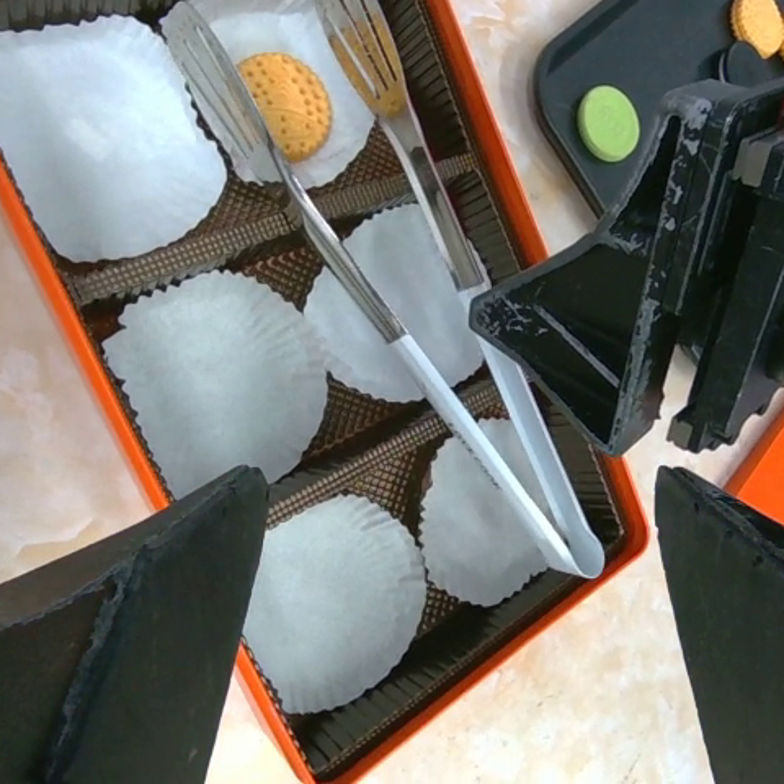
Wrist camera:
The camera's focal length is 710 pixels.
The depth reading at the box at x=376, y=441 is 331 millimetres.
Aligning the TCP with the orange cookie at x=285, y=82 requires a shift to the left.
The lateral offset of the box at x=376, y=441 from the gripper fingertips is 38 millimetres to the left.
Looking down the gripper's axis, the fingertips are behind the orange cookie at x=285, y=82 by 232 millimetres.
